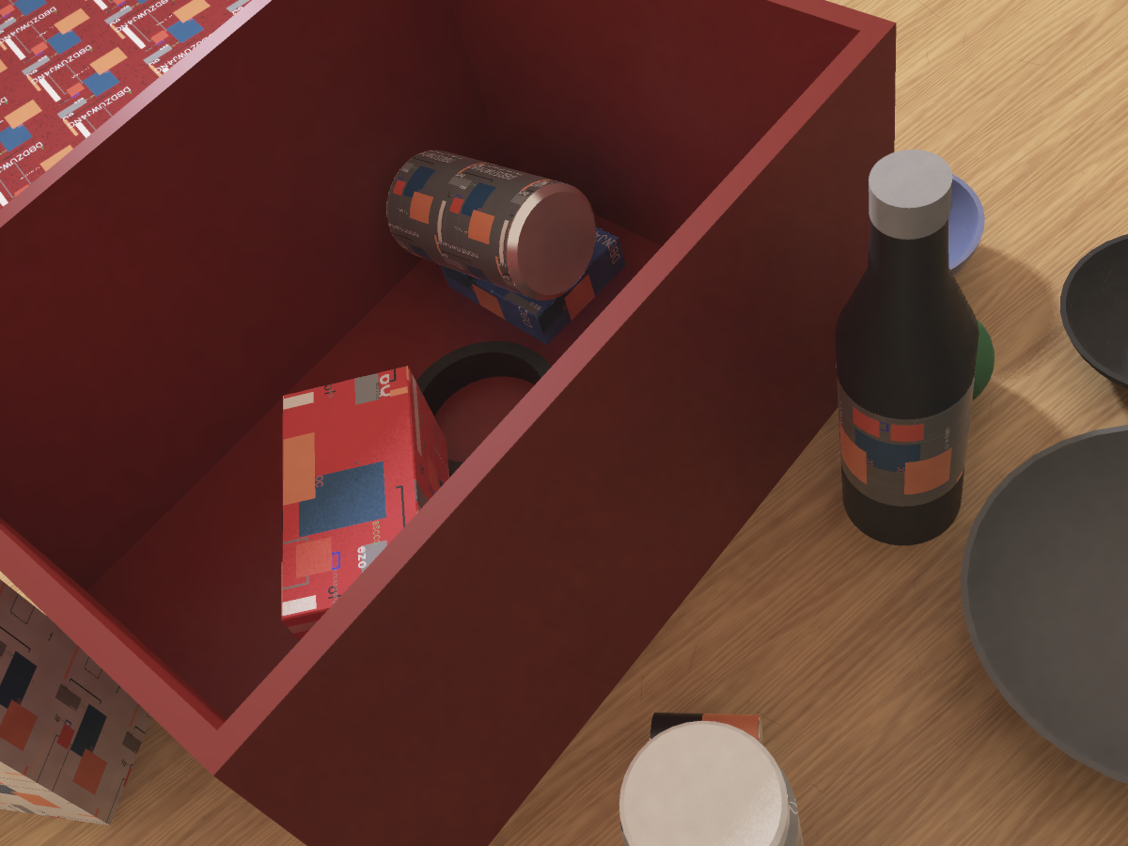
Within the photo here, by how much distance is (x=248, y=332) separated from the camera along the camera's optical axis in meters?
0.719

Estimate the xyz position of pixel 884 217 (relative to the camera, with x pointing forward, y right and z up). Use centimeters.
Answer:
(46.0, 11.9, 7.7)

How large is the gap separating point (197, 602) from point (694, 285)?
0.364m

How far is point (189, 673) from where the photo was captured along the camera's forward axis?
2.193 ft

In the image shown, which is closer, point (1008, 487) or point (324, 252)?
point (1008, 487)

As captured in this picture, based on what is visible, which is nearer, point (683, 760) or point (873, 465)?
point (683, 760)

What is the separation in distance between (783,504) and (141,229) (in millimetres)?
363

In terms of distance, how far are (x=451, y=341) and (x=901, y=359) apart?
33.1 cm

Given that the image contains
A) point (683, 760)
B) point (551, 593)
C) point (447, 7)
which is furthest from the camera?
point (447, 7)

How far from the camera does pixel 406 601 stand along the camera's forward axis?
1.419 ft

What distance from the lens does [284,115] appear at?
0.667m

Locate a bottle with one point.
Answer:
[905,361]

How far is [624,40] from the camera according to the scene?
63.9cm

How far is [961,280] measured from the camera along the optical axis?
2.336ft

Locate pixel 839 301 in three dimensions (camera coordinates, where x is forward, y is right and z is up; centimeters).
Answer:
(61.4, 13.8, 6.1)

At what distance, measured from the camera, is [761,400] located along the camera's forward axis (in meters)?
0.595

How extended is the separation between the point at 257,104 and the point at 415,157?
116 mm

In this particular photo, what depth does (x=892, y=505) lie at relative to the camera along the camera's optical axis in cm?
59.6
